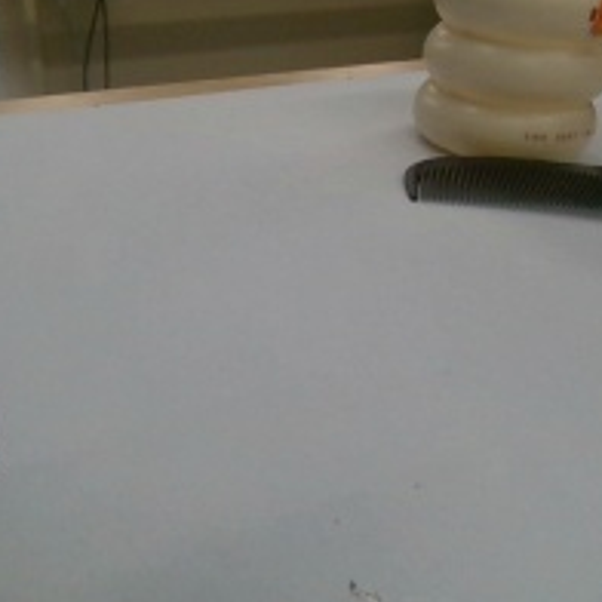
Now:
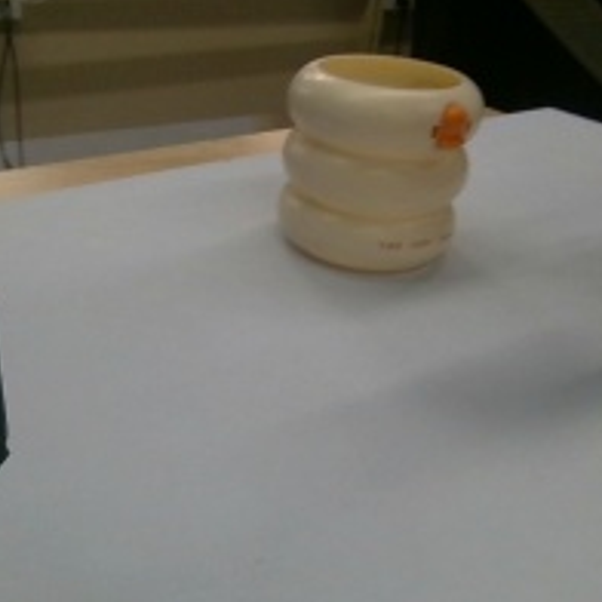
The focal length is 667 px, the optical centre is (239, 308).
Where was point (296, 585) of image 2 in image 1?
[483, 395]
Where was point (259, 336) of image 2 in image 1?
[408, 213]
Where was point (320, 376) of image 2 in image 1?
[474, 245]
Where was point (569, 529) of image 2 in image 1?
out of view
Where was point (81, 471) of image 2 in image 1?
[261, 303]
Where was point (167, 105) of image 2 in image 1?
[249, 67]
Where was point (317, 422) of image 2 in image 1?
[479, 279]
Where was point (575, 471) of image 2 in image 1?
out of view
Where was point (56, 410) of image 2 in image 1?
[227, 258]
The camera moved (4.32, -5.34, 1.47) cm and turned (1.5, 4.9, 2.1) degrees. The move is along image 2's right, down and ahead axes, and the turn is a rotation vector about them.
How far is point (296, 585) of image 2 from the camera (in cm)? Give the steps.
Match in image 1: (483, 395)
Lens distortion: small
Corrected for the turn = (483, 395) rotated by (-1.5, -4.9, -2.1) degrees = (424, 402)
Parallax in y = 402 − 585 = -183 px
Pixels from centre = 402 − 308 = 94 px
Depth = (focal length × move down − pixels from centre × move ahead) / parallax = (667 × (-5.34) − 94 × 1.47) / (-183) = (-3561.78 − 138.18) / (-183) = -3699.96 / (-183) = 20.2 cm
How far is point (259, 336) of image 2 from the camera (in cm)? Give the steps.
Match in image 1: (408, 213)
Lens distortion: small
Corrected for the turn = (408, 213) rotated by (-1.5, -4.9, -2.1) degrees = (345, 227)
Parallax in y = 227 − 336 = -109 px
Pixels from centre = 227 − 308 = -81 px
Depth = (focal length × move down − pixels from centre × move ahead) / parallax = (667 × (-5.34) − (-81) × 1.47) / (-109) = (-3561.78 − (-119.07)) / (-109) = -3442.71 / (-109) = 31.6 cm
